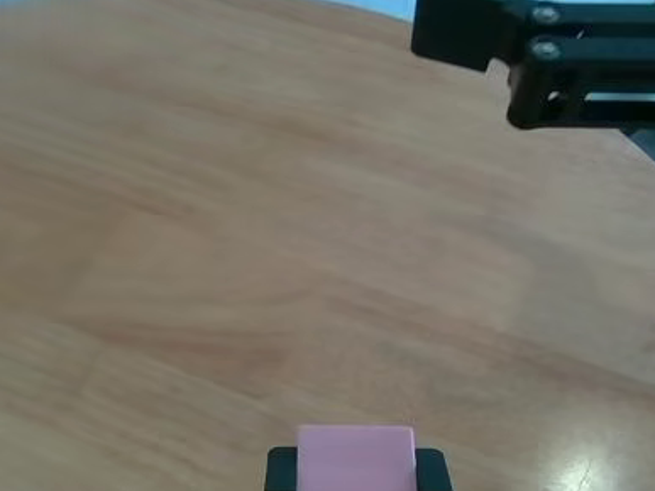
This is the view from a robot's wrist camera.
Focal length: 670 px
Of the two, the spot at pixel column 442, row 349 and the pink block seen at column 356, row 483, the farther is the spot at pixel column 442, row 349.
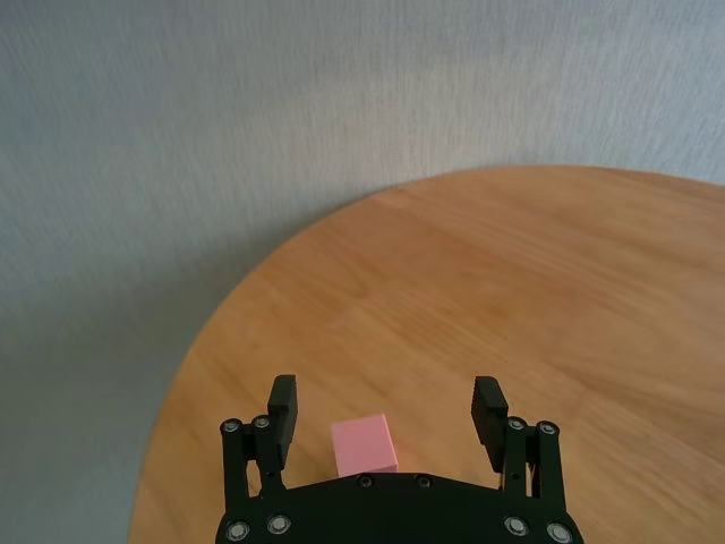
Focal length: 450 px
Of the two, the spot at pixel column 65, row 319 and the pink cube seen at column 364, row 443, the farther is the spot at pixel column 65, row 319.
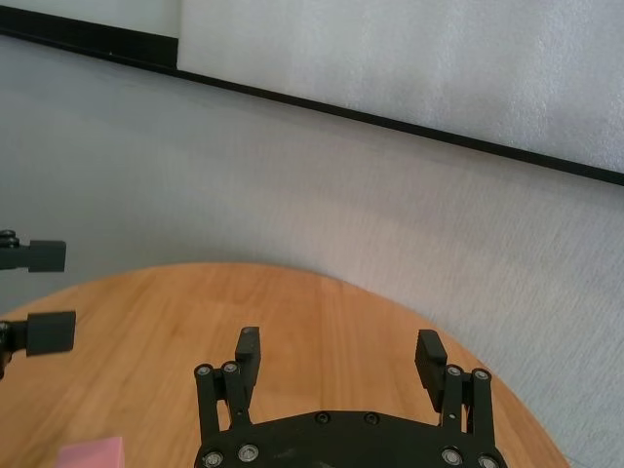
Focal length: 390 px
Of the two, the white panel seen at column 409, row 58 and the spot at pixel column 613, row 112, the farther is the white panel seen at column 409, row 58.
